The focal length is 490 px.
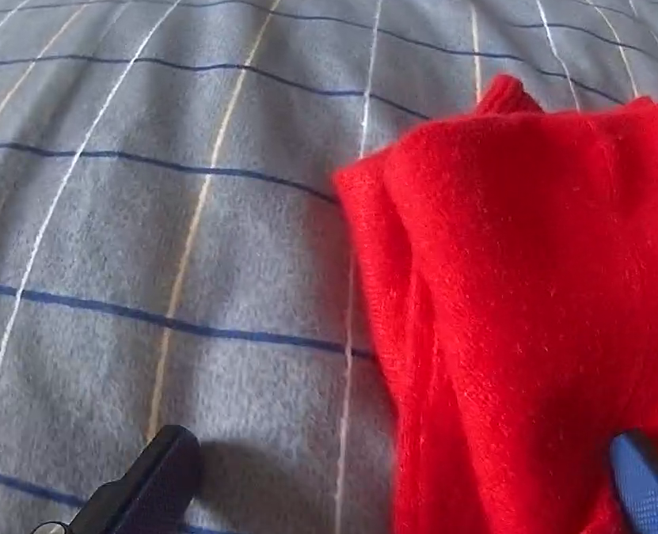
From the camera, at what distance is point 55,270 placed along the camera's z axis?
0.401ft

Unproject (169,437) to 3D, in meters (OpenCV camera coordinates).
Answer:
(-0.034, 0.035, 0.094)

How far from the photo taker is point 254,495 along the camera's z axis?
99 mm

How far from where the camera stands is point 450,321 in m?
0.10

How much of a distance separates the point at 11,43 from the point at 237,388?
7.64 inches

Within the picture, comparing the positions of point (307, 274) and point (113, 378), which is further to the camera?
point (307, 274)

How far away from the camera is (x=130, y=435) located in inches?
4.06

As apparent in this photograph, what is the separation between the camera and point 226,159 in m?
0.15

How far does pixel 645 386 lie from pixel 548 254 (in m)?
0.04

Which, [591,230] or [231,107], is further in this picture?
[231,107]

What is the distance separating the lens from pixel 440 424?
0.10 meters

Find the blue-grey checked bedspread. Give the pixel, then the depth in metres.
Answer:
(128, 123), 0.152 metres

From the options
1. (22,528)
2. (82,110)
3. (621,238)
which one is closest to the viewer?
(22,528)

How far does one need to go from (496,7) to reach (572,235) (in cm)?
17.5

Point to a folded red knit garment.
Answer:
[604,320]

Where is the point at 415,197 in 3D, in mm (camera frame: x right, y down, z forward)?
(21, -17, 117)

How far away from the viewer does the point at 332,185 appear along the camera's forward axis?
0.490 ft

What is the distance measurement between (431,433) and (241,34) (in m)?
0.17

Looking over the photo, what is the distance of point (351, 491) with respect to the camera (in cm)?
10.2
